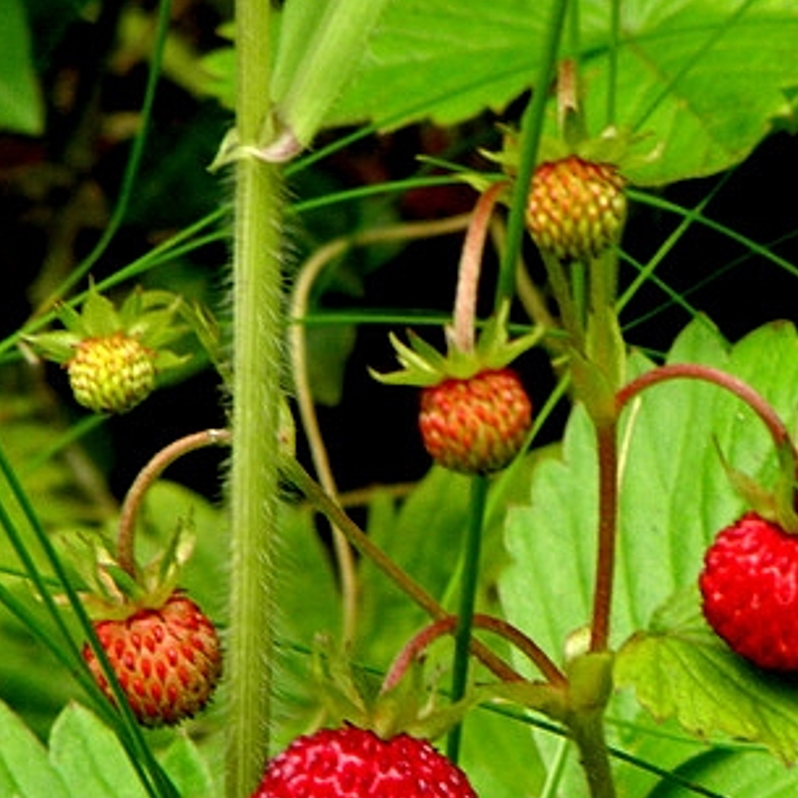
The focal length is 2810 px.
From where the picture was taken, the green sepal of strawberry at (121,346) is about 6.7 in away.
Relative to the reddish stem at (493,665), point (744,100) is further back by 2.8 in.
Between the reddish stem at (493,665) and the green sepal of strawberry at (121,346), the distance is 1.2 in.
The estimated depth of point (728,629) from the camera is 6.3 in.
